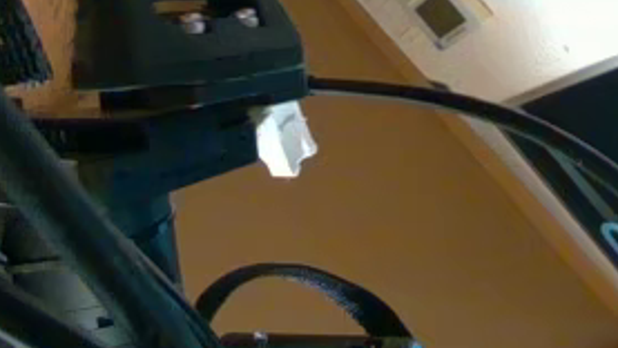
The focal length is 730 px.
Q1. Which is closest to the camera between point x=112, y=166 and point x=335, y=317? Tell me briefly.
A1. Point x=112, y=166, by the look of it.

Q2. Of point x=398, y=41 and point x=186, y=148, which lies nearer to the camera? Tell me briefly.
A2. Closer: point x=186, y=148

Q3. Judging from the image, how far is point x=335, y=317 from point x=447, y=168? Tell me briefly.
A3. Straight line: 270 mm.

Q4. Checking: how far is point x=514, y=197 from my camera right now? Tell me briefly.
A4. The depth is 1084 mm.

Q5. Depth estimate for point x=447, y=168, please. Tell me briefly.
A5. Estimated at 1060 mm.

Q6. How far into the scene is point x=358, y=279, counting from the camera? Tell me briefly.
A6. I'd say 996 mm.

